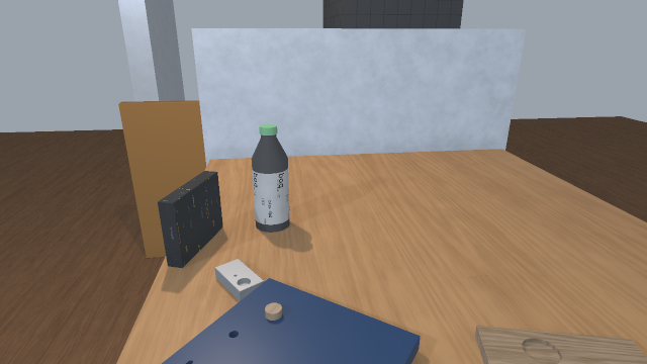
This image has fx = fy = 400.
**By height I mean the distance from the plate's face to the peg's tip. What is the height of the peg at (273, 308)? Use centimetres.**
0.9 cm.

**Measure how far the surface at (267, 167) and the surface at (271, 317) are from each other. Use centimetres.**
27.4 cm.

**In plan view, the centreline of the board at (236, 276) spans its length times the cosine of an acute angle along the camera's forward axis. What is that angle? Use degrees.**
40 deg.

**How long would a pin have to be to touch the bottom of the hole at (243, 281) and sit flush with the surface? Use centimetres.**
0.6 cm.

